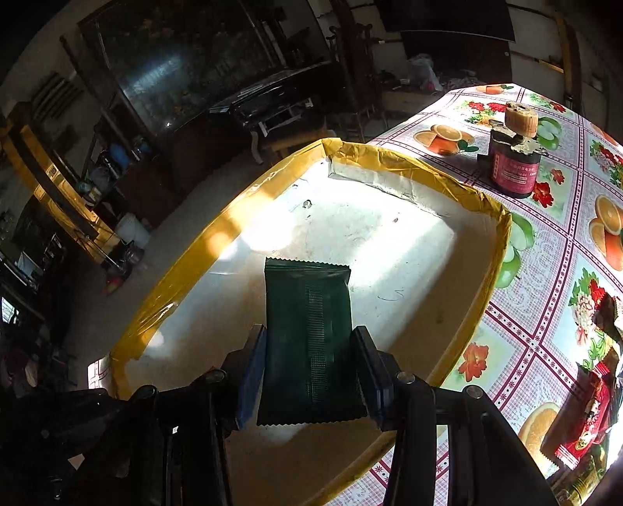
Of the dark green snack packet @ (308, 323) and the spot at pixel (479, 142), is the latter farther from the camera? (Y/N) Y
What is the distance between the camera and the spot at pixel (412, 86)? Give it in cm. 149.7 cm
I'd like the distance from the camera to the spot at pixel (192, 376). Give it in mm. 165 mm
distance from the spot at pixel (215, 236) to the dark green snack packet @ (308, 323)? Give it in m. 0.119 m
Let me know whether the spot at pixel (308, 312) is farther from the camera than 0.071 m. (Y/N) Y
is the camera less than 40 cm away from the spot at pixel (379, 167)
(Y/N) Y
